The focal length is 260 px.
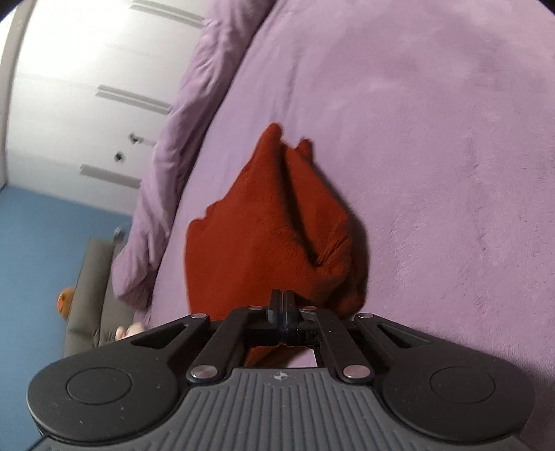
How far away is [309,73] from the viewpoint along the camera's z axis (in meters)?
0.28

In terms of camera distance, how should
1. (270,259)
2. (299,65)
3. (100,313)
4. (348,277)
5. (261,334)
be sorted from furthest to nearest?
(100,313) → (299,65) → (270,259) → (348,277) → (261,334)

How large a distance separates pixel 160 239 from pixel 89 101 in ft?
5.48

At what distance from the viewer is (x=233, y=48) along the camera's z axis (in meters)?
0.64

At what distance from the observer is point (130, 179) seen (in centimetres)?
214.0

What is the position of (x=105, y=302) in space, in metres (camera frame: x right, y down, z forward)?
(-1.189, 0.455, 1.422)

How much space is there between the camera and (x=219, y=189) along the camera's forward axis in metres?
0.50

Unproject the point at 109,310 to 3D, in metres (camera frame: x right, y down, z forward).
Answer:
(-1.139, 0.499, 1.398)

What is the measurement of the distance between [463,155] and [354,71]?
15.1cm

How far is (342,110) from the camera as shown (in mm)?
208

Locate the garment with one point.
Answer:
[263,228]

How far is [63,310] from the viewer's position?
48.72 inches

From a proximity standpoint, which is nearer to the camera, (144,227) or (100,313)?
(144,227)

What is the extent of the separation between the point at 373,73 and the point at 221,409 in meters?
0.23

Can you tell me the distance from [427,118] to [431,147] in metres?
0.02

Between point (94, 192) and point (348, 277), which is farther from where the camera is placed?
point (94, 192)

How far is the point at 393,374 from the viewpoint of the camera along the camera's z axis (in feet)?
0.17

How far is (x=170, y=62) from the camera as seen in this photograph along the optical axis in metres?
1.57
